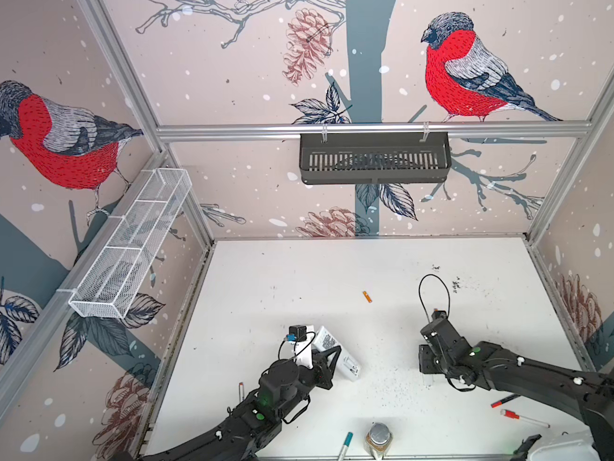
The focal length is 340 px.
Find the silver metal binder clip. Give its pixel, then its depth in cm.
(379, 436), 70.7 cm
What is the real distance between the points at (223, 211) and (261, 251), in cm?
19.4
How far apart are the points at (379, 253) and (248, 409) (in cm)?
72.0
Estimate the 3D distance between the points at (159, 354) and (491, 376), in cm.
91.0
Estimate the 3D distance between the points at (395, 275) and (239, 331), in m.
0.52
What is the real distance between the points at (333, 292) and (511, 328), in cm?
54.3
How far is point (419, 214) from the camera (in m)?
1.23
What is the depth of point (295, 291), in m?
1.11
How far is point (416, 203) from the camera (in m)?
1.20
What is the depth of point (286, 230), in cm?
127.6
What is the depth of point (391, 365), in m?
0.93
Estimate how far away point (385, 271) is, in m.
1.15
